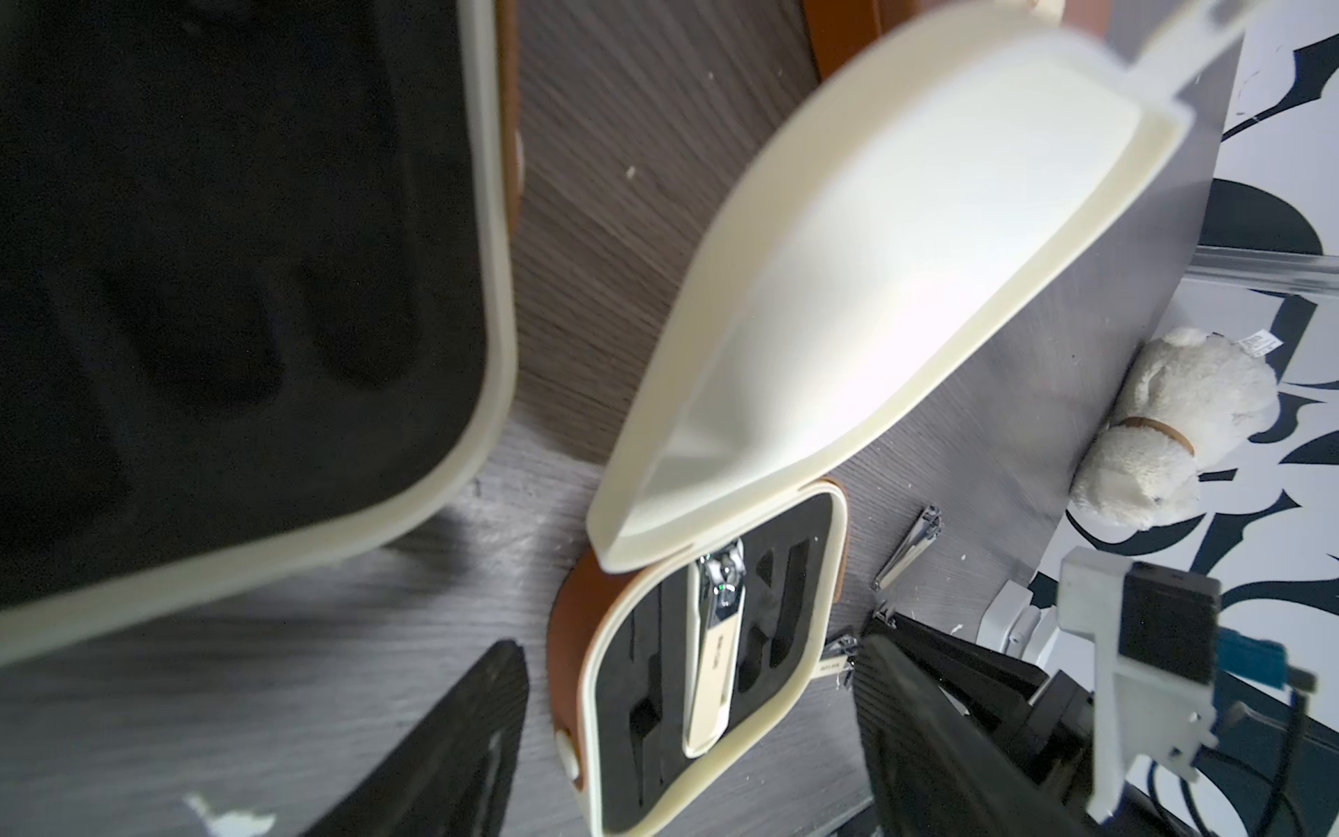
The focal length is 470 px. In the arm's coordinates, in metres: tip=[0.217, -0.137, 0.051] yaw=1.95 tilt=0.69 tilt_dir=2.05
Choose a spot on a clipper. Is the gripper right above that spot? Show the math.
Clipper: pixel (717, 651)
Where the gripper would land: (624, 605)
Error right in the picture ≈ 0.032 m
Error up in the picture ≈ -0.036 m
Picture right, in the arm's axes = (cos(yaw), sin(yaw)) = (cos(1.95), sin(1.95)) = (-0.370, 0.929)
Picture up, in the arm's axes = (-sin(yaw), cos(yaw)) = (-0.929, -0.370)
Move = error right × picture right + error up × picture up = 0.032 × (-0.370, 0.929) + (-0.036) × (-0.929, -0.370) = (0.022, 0.043) m
Goal = tip + move = (0.217, -0.137) + (0.022, 0.043) = (0.239, -0.094) m
Distance to move = √(0.022² + 0.043²) = 0.048 m
Lined up (within 0.02 m)? 0.048 ≥ 0.02, so no
